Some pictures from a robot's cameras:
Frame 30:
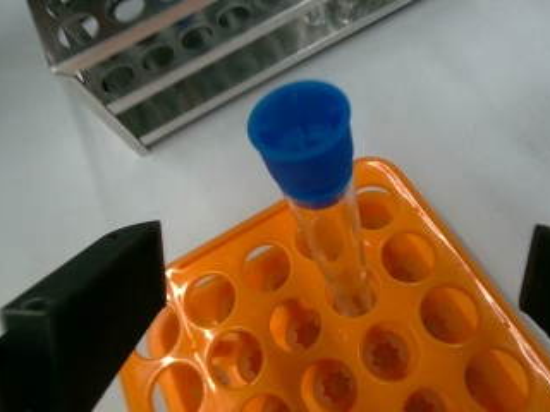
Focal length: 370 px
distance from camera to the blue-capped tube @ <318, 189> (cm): 6.3
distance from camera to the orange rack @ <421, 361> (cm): 11.2
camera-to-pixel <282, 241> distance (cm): 13.8
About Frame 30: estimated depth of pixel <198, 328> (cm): 13.1
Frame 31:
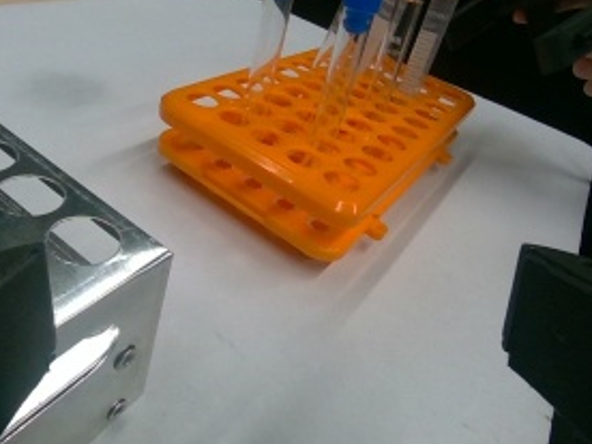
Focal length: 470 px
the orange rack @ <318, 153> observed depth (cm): 24.3
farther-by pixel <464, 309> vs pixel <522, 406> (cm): 4.0
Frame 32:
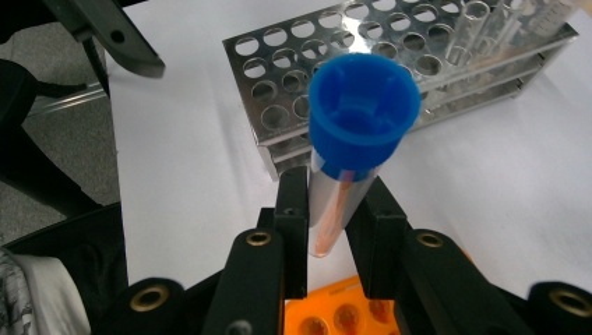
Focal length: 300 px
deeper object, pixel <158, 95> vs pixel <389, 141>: pixel <158, 95>
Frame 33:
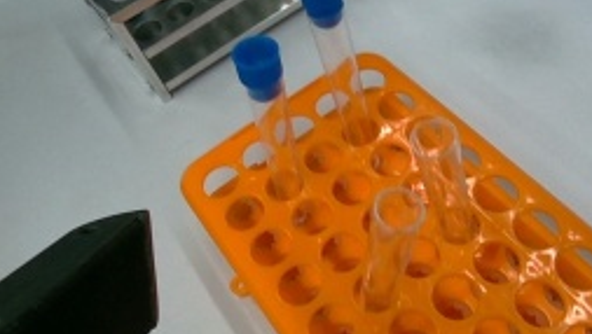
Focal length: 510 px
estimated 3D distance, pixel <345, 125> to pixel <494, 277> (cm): 9.5
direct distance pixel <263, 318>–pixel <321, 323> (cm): 6.2
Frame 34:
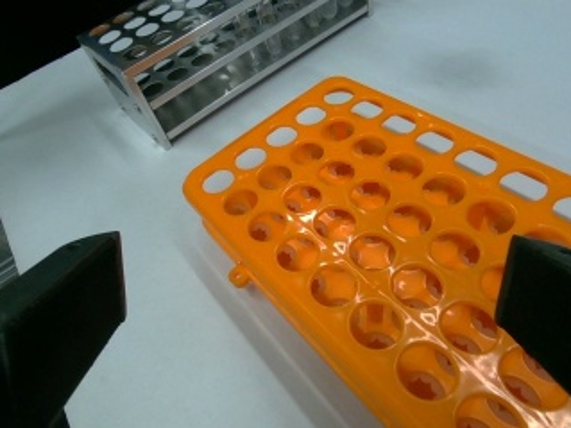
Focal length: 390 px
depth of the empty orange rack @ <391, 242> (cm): 16.4
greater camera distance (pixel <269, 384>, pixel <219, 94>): pixel <219, 94>
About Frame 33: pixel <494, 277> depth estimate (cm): 19.6
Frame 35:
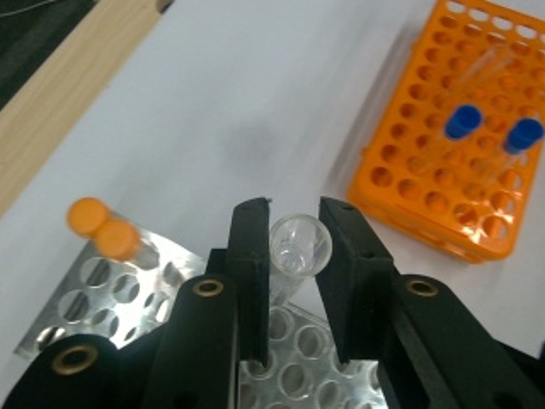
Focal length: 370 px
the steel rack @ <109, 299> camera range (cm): 22.5
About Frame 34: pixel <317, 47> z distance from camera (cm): 36.8
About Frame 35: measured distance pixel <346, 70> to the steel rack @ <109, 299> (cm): 30.7
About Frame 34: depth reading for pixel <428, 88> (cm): 29.7
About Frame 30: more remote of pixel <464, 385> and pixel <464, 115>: pixel <464, 115>
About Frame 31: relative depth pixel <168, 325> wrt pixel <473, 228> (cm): -13.9
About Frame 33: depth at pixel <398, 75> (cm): 25.8
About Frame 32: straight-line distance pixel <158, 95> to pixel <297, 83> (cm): 17.7
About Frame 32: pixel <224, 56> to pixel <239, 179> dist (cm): 14.8
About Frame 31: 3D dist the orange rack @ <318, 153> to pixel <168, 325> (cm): 11.4
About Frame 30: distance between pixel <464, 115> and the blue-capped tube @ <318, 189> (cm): 17.1
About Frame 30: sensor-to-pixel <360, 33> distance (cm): 23.6
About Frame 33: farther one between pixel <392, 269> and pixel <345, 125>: pixel <345, 125>
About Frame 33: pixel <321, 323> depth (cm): 20.2
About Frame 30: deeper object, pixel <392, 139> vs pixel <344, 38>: pixel <344, 38>
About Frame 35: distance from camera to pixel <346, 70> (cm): 38.2
